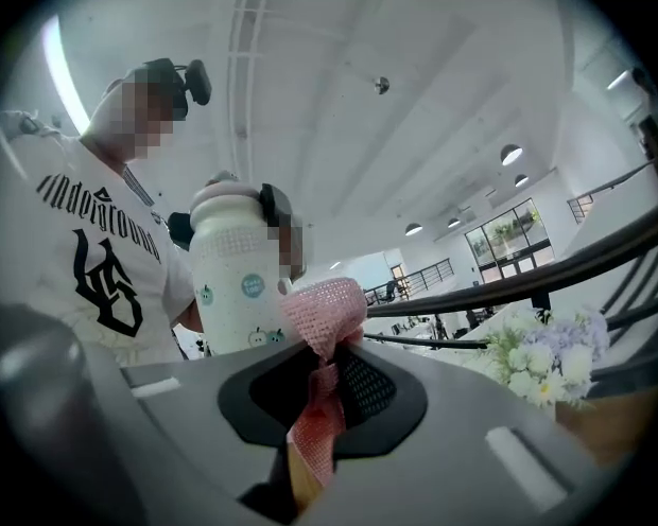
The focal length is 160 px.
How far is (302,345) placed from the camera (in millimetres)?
89

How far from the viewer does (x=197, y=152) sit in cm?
165.5

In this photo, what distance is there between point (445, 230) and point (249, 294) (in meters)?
7.84

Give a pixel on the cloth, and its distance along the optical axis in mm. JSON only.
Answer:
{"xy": [323, 311], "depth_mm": 94}

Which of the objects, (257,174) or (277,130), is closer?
(277,130)

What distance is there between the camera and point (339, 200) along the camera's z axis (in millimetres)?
4238

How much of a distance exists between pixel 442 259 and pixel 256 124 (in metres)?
7.64

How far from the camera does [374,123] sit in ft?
7.38

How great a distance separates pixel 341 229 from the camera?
5.28m

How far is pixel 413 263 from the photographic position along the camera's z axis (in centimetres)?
607.9

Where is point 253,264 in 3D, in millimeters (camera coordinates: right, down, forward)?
(-51, 1, 103)

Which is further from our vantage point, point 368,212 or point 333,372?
point 368,212

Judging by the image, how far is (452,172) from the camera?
12.134ft

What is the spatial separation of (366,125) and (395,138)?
0.77 m

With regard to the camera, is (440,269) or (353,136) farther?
(440,269)

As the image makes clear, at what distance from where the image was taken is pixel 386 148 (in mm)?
2869

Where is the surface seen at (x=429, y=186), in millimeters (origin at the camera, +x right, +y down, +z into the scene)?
(3113, -2370, 4202)

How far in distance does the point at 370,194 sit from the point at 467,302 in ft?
14.31
